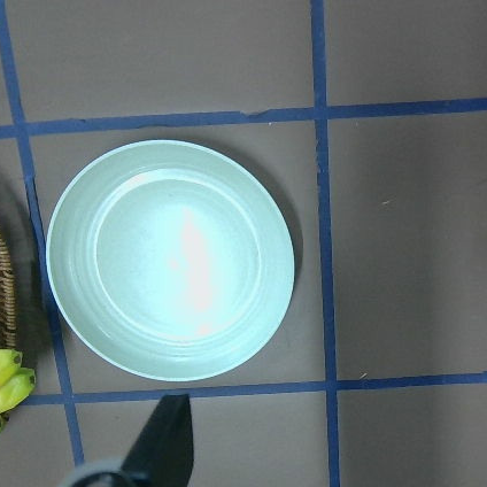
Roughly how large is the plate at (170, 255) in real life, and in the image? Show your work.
Real size ≈ 19.6 cm
Edge pixels: (47, 260), (293, 260)
Apparent size = 293 - 47 = 246 px
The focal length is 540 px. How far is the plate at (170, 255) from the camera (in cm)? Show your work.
Distance = focal length * real size / apparent size = 540 * 19.6 / 246 = 43.0 cm
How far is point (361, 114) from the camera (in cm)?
42.5
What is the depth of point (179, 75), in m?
0.42
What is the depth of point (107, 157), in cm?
40.8
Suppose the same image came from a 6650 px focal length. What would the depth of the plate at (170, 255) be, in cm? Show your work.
Distance = focal length * real size / apparent size = 6650 * 19.6 / 246 = 529.8 cm
